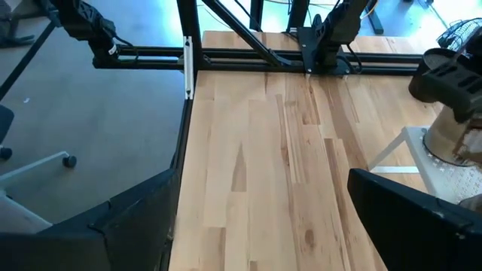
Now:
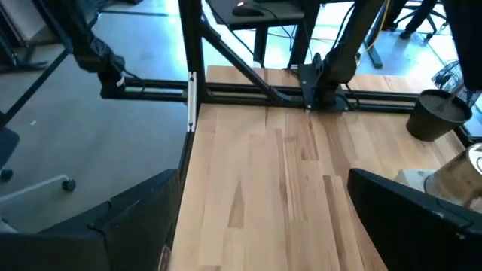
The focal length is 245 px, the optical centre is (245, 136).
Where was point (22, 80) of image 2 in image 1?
[9, 56]
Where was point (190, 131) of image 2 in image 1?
[189, 98]
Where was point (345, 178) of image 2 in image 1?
[346, 140]
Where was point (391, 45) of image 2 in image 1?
[393, 8]
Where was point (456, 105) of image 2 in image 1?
[460, 64]
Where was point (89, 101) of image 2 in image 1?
[82, 73]
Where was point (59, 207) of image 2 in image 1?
[63, 182]
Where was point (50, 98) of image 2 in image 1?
[40, 74]
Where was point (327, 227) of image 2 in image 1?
[329, 188]
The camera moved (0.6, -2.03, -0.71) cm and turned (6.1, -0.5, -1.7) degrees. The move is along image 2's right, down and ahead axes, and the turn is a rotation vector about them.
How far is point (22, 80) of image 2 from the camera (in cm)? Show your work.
Match in image 1: (9, 56)
Lens distortion: small
With the camera's turn undone = (9, 56) rotated by (-6.1, 0.5, 1.7) degrees = (22, 78)
Shift in y = 78 - 80 = -2 px, too small to triangulate
Estimated depth ≈ 209.3 cm
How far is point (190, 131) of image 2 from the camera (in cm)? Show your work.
Match in image 1: (189, 98)
Lens distortion: small
With the camera's turn undone = (189, 98) rotated by (-6.1, 0.5, 1.7) degrees = (193, 123)
Shift in y = 123 - 131 = -8 px, too small to triangulate
Estimated depth ≈ 64.8 cm
